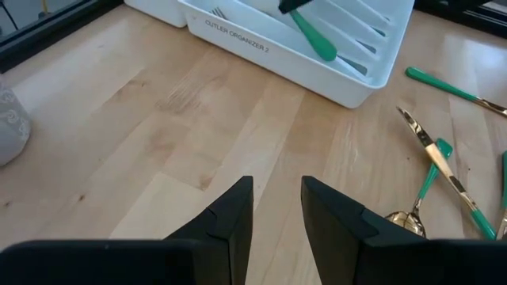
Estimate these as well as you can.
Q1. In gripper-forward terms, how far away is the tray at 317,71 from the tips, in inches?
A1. about 8.4 inches

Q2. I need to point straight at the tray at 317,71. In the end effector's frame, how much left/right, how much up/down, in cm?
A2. 6.0 centimeters right, then 3.4 centimeters up

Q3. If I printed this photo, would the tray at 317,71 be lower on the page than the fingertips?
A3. no

